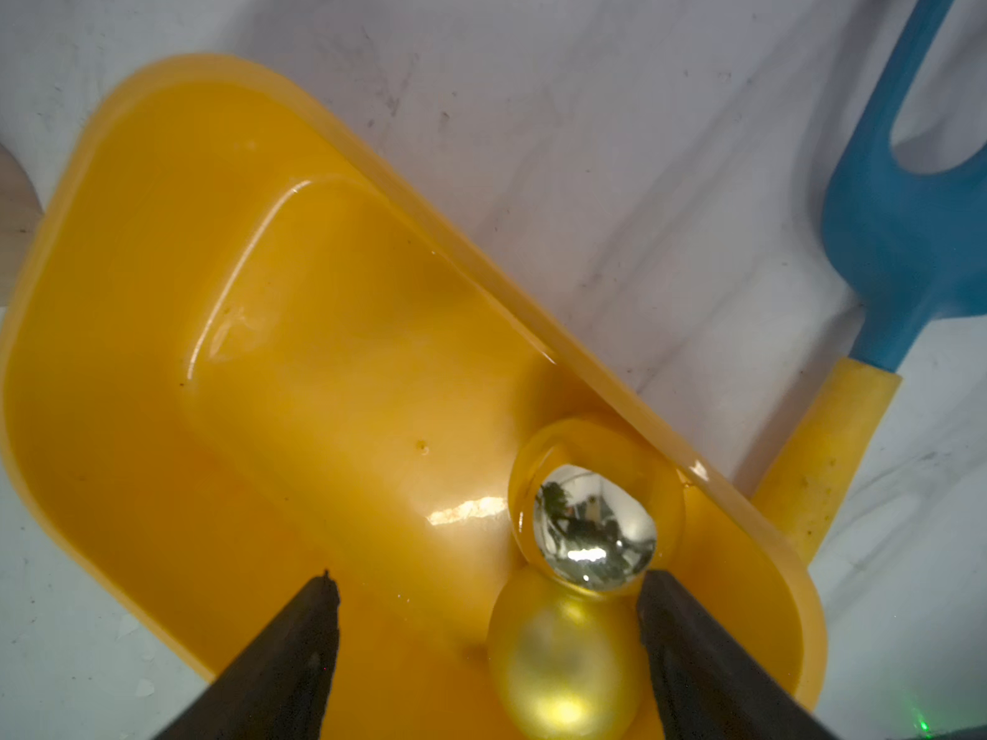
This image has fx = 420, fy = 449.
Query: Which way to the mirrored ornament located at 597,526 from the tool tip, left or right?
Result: right
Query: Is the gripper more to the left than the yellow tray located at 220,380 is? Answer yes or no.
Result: no
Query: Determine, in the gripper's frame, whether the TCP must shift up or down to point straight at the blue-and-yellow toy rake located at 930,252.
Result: up
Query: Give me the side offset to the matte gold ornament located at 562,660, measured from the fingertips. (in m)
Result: 0.023 metres right
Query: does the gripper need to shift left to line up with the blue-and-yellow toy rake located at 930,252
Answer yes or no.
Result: no
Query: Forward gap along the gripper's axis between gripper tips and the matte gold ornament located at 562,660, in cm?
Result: 1.5 centimetres
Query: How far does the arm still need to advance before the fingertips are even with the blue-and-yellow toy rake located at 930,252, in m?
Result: 0.061 metres
